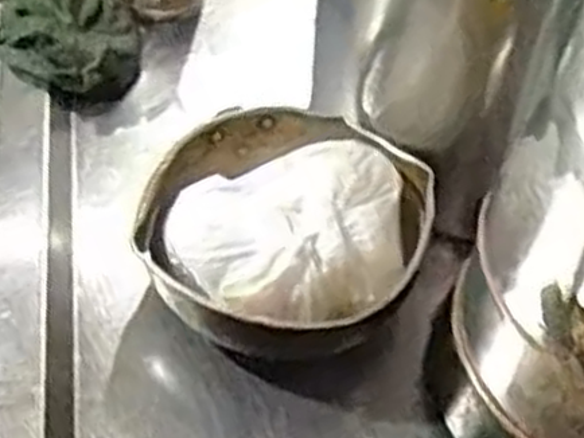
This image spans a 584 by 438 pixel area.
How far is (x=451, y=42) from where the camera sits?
70.4 centimetres

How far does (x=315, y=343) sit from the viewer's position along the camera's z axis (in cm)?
65.4

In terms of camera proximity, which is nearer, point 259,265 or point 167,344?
point 259,265

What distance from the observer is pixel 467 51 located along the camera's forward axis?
2.312 feet

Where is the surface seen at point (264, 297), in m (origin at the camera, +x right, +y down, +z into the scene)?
(-0.017, 0.048, 0.616)

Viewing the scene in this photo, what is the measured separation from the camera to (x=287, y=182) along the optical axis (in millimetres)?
673

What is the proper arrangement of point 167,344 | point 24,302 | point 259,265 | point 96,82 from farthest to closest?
point 24,302, point 96,82, point 167,344, point 259,265

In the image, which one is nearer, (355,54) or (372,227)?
(372,227)

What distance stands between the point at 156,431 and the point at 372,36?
323 mm

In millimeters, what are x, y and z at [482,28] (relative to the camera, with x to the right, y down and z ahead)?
(135, -134, 694)

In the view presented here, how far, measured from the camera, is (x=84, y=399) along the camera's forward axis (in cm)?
65.5

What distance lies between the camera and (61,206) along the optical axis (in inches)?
32.78

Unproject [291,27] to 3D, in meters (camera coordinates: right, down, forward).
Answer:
(-0.001, -0.188, 0.964)

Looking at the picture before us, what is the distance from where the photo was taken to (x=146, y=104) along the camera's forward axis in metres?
0.85

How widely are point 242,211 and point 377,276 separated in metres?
0.10

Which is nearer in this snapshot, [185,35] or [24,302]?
[185,35]

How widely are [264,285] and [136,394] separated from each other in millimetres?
130

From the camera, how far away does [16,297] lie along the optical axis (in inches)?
69.30

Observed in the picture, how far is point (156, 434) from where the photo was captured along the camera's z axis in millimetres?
662

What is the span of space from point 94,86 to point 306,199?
0.27 meters

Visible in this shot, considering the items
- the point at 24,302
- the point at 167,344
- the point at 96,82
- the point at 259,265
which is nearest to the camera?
the point at 259,265

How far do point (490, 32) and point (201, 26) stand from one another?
333mm

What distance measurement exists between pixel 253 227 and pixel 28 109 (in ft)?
0.86
